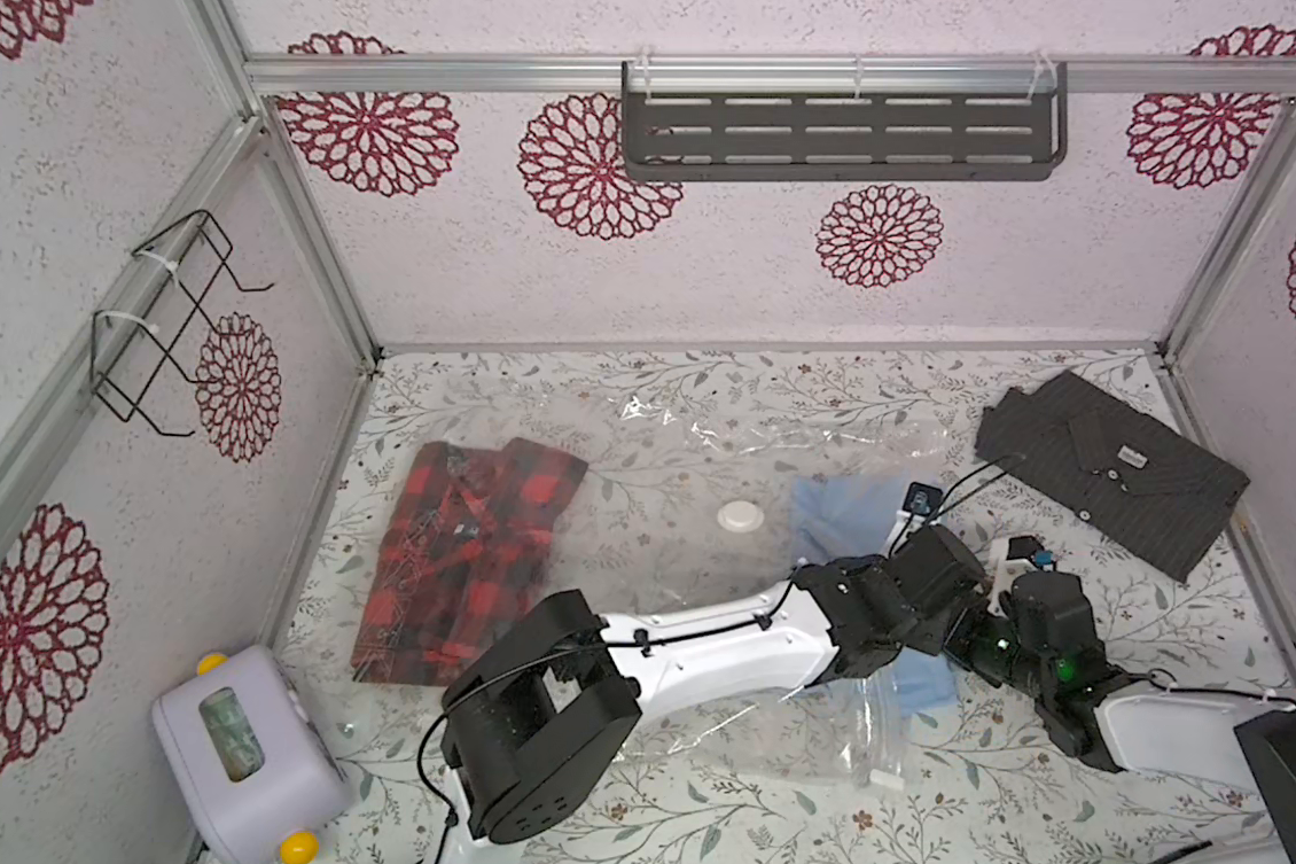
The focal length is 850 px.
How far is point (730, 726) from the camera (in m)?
0.879
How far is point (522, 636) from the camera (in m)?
0.508
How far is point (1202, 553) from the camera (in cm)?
100.7
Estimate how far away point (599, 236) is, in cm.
113.6
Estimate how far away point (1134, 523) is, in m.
1.018
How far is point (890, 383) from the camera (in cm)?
120.6
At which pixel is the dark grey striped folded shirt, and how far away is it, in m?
(1094, 453), 1.095 m
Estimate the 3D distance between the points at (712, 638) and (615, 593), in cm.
46.4
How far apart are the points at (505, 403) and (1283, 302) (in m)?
1.006
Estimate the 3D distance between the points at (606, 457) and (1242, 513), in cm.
83.6
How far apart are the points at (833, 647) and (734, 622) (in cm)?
7.9
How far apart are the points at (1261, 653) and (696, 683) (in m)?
0.751
